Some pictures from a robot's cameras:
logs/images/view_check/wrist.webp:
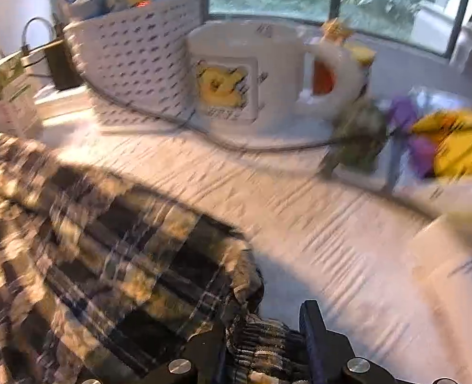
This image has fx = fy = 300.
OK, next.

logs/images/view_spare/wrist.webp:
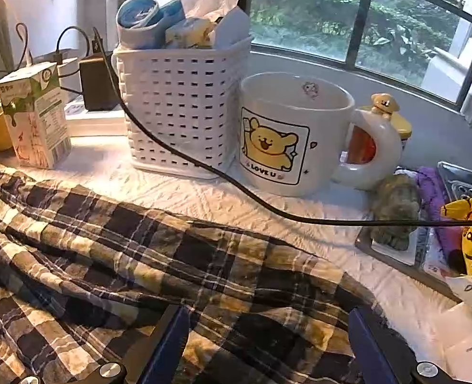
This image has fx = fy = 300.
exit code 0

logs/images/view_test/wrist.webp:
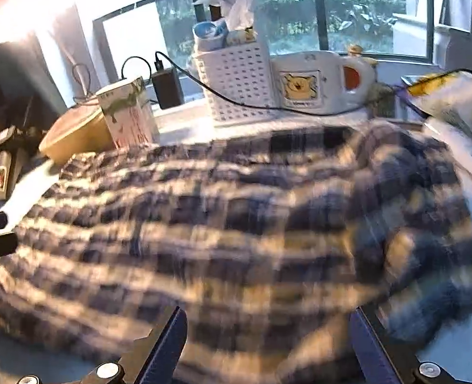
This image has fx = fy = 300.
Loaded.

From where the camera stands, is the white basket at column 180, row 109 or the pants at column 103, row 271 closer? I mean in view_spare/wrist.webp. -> pants
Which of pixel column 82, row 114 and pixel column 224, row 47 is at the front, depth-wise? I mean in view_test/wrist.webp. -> pixel column 224, row 47
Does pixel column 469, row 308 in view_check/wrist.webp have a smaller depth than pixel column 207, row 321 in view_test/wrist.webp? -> Yes.
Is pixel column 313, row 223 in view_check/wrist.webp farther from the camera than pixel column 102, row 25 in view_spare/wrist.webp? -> No.
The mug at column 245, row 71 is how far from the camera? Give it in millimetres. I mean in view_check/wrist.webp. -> 205
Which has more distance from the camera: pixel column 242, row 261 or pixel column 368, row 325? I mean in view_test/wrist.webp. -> pixel column 242, row 261
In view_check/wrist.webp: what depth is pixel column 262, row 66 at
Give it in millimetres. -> 204
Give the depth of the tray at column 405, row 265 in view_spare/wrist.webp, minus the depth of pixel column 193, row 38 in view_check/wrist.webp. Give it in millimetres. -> -28
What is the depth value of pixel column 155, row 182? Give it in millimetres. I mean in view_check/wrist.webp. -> 210
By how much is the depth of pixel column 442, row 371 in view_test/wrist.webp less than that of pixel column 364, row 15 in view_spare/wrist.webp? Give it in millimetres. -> 1318
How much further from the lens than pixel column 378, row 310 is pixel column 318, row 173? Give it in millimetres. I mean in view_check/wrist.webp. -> 76
